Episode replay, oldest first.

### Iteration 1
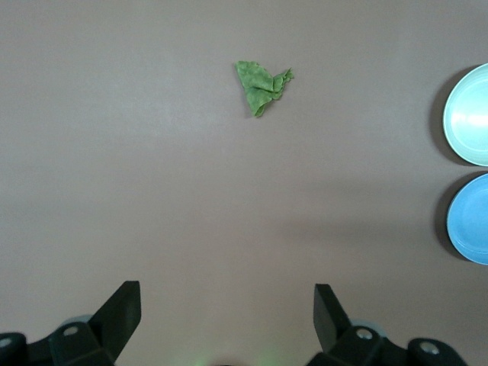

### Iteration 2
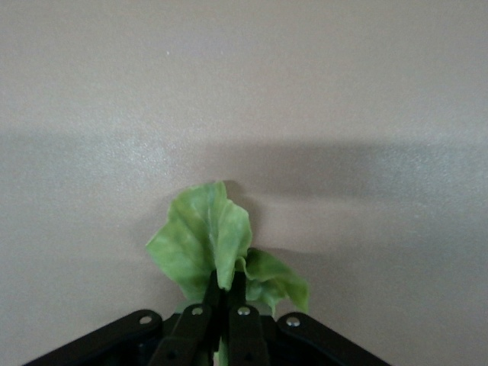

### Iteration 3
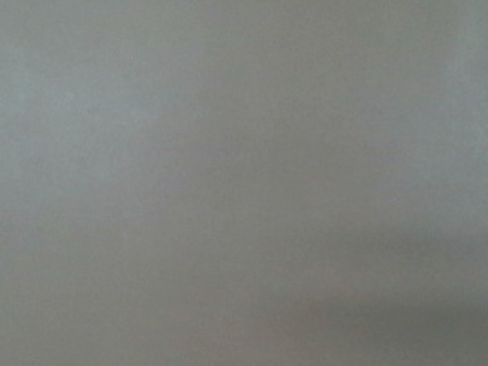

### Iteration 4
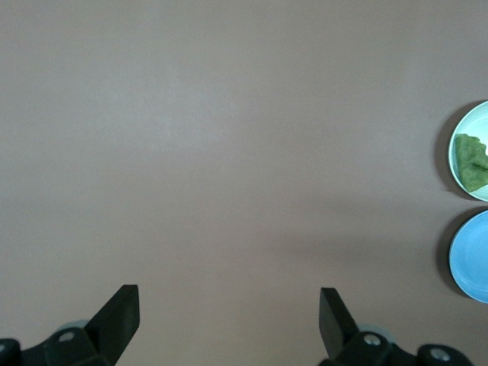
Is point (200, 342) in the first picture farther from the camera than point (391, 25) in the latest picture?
yes

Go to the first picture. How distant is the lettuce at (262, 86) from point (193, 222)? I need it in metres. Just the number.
0.319

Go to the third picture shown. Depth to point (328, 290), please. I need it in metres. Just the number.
0.616

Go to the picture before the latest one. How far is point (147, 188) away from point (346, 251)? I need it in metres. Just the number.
0.221

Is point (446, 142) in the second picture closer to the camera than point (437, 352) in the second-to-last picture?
yes

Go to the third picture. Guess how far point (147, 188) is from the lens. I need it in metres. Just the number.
0.607

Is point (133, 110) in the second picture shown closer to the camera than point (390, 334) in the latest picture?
yes

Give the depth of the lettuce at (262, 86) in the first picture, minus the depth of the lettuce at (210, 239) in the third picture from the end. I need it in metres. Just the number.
0.427

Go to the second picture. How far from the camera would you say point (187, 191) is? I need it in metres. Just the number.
0.160

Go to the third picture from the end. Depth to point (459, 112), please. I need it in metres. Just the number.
0.159

